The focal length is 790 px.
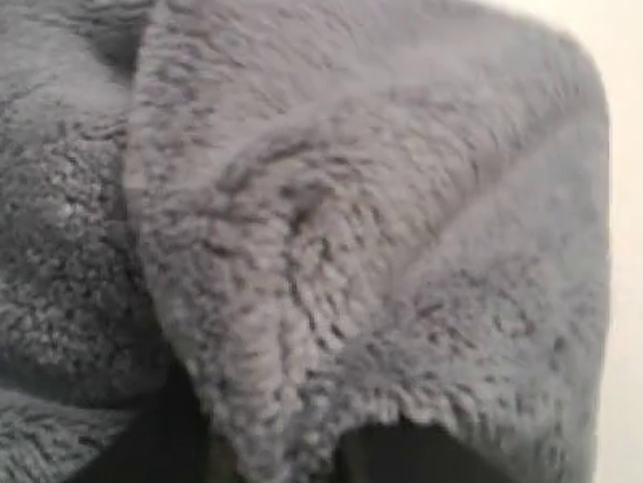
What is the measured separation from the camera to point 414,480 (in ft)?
0.25

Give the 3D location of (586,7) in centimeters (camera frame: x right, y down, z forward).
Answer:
(9.4, -8.4, 28.5)

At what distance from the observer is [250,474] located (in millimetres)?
81

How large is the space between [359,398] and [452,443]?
1.1cm

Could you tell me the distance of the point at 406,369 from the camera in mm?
95

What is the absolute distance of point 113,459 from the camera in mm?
77

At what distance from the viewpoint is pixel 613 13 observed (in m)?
0.29

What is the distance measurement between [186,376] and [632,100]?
0.24 metres

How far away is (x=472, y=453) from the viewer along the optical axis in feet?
0.27

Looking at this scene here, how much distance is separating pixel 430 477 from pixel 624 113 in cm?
23.7

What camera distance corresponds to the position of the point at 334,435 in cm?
8.6

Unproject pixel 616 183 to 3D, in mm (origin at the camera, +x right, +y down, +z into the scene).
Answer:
(101, -20, 280)

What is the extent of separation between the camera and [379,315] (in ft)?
0.31

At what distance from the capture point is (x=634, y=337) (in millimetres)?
275

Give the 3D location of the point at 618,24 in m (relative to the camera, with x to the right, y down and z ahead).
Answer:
(0.105, -0.077, 0.286)
